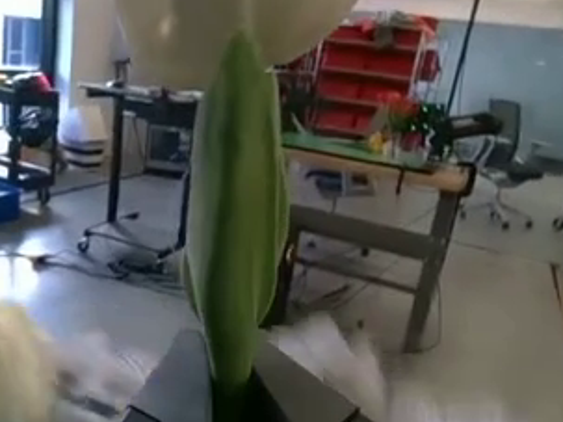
Along the viewing direction, how far away is the green stem at pixel column 235, row 203?
0.3 feet
What distance separates the point at column 82, row 255 from the green stem at pixel column 235, row 203?
12.6 feet
How far does the point at column 353, row 166 lie from the point of view of this shot?
9.9 feet
If you stretched a string from the point at column 75, row 277 straight to the point at column 511, row 13, how long would it be?
13.2 feet
